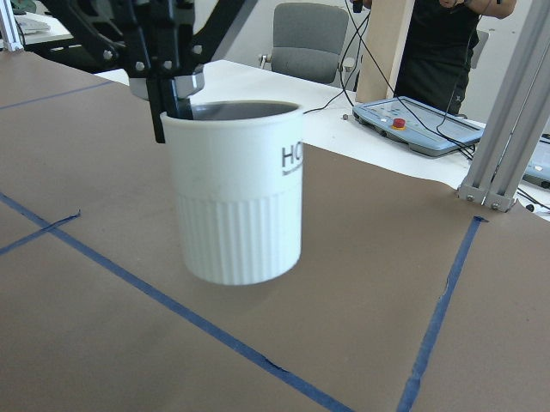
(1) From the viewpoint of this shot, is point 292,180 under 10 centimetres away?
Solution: no
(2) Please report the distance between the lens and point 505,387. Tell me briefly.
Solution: Depth: 31.6 centimetres.
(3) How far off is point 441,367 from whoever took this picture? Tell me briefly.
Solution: Roughly 32.8 centimetres from the viewpoint.
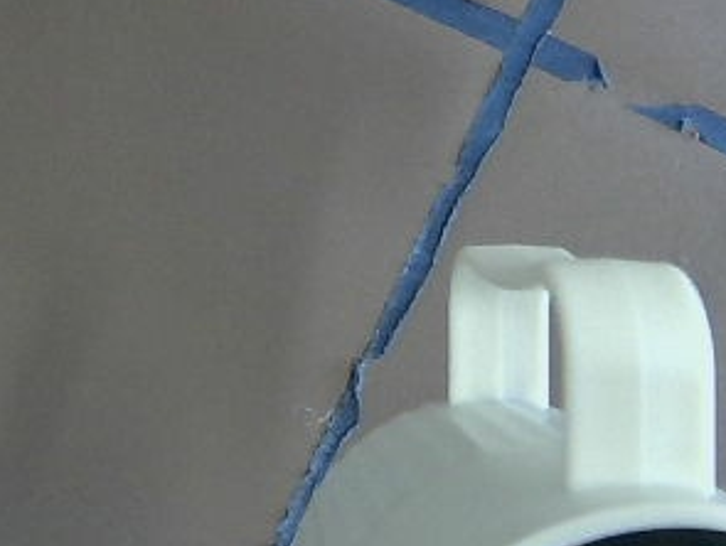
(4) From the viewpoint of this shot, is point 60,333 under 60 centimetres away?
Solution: yes
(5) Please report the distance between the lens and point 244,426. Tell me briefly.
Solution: Depth: 34.6 centimetres.
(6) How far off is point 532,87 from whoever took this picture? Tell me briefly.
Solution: Roughly 33.6 centimetres from the viewpoint.
